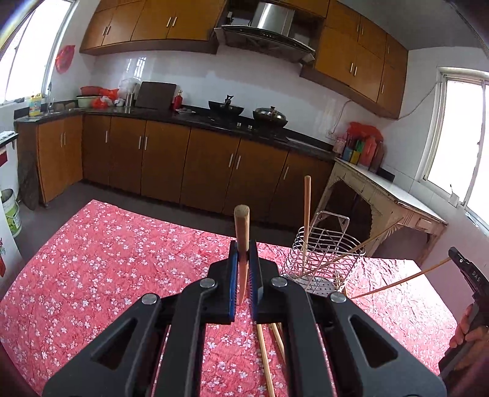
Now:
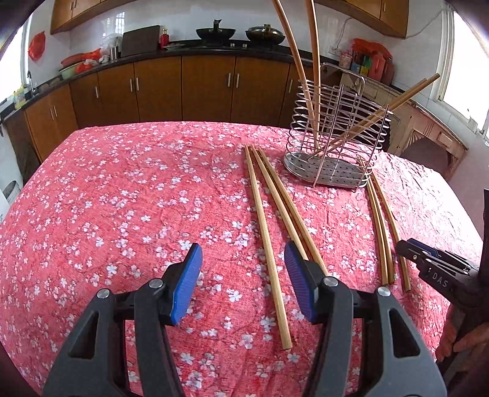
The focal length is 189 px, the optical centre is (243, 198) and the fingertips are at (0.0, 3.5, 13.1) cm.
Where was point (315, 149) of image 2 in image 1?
[303, 273]
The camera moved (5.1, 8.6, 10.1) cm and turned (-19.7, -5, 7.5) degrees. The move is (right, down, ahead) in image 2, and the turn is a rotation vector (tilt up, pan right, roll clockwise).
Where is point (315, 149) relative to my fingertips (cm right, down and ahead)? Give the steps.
In image 1: (303, 273)
Lens distortion: too large to triangulate
Depth by eye ≈ 26.9 cm
Right of the camera ≈ 11.1 cm
Down from the camera ≈ -7.6 cm
From the fingertips = (right, down, depth) - fingertips = (11.1, -7.6, 26.9) - (0.0, 3.5, 13.1) = (11.1, -11.1, 13.8) cm
Between the fingers? no
